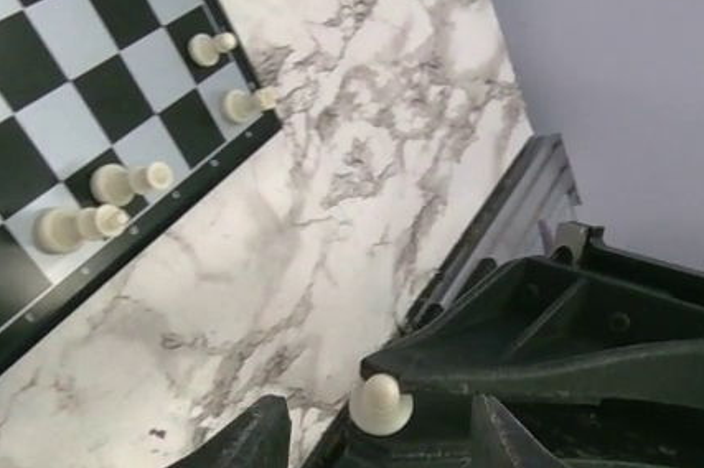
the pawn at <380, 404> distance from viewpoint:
17.4 cm
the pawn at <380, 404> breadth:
1.6 cm
